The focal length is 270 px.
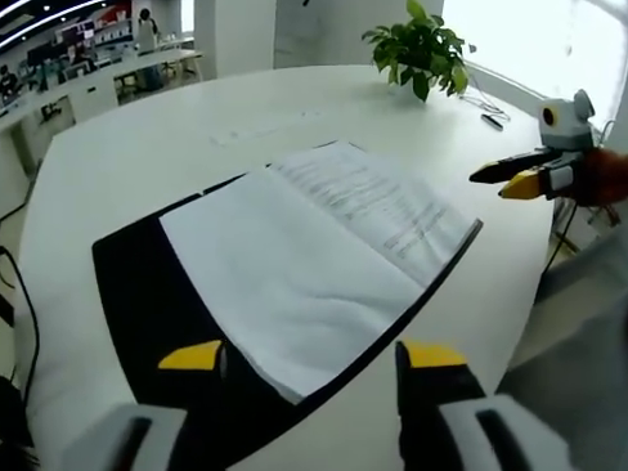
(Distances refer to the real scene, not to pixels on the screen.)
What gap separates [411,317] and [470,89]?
5.825 feet

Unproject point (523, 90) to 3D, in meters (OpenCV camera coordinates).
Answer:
(1.768, -1.181, 1.516)

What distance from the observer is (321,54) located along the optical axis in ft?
8.863

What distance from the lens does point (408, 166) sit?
1.571 feet

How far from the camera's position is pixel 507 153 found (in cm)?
62.6

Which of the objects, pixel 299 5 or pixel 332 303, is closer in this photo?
pixel 332 303

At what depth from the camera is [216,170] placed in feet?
1.387

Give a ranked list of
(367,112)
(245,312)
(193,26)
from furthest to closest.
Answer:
(193,26)
(367,112)
(245,312)

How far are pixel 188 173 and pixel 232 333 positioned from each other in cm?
29.9

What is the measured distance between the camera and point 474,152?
578 millimetres

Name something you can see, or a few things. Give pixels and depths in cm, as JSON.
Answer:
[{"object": "folder", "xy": [142, 297], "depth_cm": 24.6}, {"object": "potted plant", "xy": [416, 48], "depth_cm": 70.1}]

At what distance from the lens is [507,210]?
41.4 cm

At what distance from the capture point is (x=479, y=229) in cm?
36.8

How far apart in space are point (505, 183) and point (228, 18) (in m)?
2.804

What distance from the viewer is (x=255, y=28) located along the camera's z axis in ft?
7.289

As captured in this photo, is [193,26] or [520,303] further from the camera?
[193,26]

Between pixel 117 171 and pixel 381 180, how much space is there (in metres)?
0.487

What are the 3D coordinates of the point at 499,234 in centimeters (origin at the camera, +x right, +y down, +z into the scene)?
(30.0, 0.3, 36.3)
